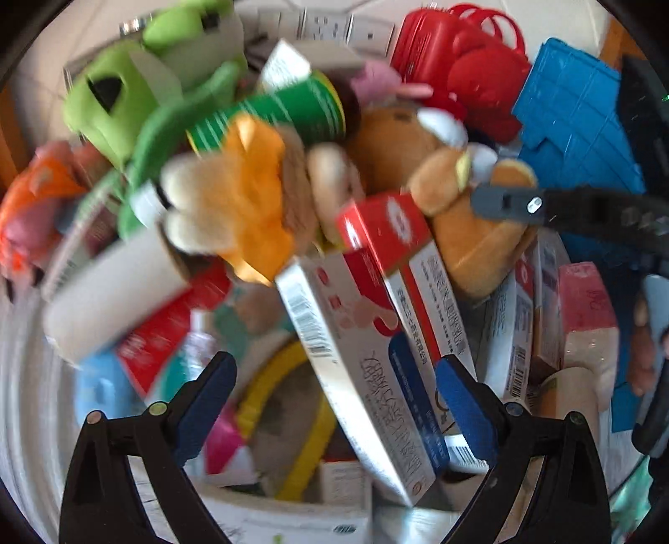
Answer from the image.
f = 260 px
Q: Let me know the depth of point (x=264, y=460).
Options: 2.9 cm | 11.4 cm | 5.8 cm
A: 11.4 cm
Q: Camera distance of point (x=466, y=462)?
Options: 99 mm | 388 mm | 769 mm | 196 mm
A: 99 mm
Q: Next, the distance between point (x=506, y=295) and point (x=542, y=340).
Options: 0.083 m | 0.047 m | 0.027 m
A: 0.047 m
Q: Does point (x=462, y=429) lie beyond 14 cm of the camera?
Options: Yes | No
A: No
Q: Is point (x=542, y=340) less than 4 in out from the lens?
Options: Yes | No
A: No
